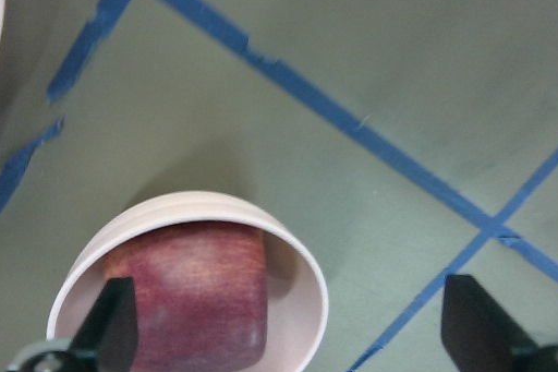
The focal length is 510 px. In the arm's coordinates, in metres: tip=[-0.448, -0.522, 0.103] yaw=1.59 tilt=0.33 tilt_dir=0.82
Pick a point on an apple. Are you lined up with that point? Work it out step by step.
Apple: at (196, 271)
Where the gripper would land: (255, 218)
Error right in the image ≈ -0.025 m
Error up in the image ≈ -0.014 m
Image right, in the arm's axes = (cos(yaw), sin(yaw)) = (cos(1.59), sin(1.59)) = (-0.019, 1.000)
Image up, in the arm's axes = (-sin(yaw), cos(yaw)) = (-1.000, -0.019)
Move = error right × image right + error up × image up = -0.025 × (-0.019, 1.000) + (-0.014) × (-1.000, -0.019) = (0.014, -0.025) m
Goal = tip + move = (-0.448, -0.522) + (0.014, -0.025) = (-0.434, -0.547) m
Length of the move = √(0.014² + (-0.025)²) = 0.029 m
Lined up (within 0.02 m)? 0.029 ≥ 0.02, so no
